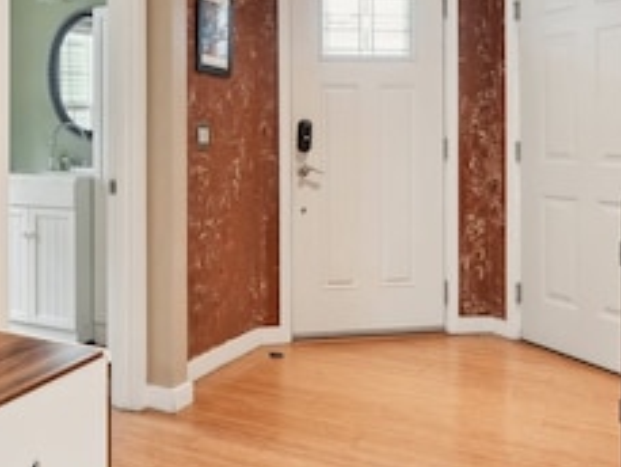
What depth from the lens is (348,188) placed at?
4.47m

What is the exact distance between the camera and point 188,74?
3.35 metres

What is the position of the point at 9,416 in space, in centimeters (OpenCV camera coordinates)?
(-66, 41, 161)

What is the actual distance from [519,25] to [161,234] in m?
2.47

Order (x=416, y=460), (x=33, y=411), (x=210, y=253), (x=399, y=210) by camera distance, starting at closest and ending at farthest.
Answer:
1. (x=33, y=411)
2. (x=416, y=460)
3. (x=210, y=253)
4. (x=399, y=210)

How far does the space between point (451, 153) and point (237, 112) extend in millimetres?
1365

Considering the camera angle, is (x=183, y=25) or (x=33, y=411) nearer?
(x=33, y=411)

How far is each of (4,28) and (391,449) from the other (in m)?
2.09

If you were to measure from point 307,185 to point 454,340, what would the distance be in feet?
3.84

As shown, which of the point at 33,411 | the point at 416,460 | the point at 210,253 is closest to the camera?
the point at 33,411

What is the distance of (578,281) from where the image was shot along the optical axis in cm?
429

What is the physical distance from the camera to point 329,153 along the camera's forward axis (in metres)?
4.40

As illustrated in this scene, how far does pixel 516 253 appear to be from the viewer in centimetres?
465

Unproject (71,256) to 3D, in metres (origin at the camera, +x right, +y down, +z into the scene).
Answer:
(-1.27, 0.13, 3.88)

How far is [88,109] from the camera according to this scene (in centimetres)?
431

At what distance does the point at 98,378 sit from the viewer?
195 centimetres

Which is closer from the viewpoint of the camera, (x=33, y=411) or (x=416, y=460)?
(x=33, y=411)

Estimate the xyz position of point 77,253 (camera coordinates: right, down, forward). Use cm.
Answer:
(-124, 12, 388)

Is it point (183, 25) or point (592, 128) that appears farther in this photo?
point (592, 128)

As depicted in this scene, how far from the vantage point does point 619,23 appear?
3924 mm

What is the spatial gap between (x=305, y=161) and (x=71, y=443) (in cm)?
269

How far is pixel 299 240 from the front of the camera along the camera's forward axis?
4.36 meters

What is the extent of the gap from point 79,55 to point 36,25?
0.38 metres
